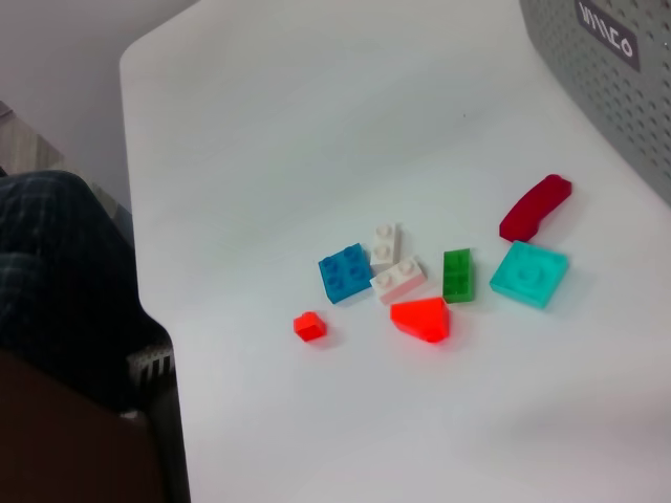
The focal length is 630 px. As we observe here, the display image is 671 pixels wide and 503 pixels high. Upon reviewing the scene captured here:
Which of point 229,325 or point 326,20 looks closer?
point 229,325

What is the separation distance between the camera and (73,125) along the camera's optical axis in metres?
0.84

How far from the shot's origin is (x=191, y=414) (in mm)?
415

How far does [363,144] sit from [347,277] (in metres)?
0.13

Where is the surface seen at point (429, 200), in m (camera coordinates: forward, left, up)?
(0.426, -0.059, 0.036)

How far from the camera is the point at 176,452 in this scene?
1234 millimetres

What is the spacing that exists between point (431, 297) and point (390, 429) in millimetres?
83

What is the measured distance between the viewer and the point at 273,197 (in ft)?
1.62

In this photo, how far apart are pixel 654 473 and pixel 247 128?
0.41 metres

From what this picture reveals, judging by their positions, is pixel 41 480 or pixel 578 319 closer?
pixel 578 319

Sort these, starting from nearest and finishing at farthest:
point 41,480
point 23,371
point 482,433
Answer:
point 482,433 < point 41,480 < point 23,371

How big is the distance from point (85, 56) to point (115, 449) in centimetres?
69.9

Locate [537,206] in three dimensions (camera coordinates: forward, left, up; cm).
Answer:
(37.5, -11.5, 2.8)

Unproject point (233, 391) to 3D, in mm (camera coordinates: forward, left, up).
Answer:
(411, 70, -89)

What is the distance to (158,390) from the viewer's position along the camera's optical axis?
1328mm

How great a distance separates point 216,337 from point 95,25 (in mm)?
486

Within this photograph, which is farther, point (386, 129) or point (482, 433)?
point (386, 129)

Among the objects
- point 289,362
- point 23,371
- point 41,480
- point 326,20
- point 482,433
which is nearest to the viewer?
point 482,433

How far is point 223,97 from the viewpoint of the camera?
0.60 m

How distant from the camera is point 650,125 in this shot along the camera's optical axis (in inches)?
12.15

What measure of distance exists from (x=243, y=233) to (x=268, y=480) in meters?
0.19

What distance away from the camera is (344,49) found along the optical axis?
55.7 cm

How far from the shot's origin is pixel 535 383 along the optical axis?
1.085 ft
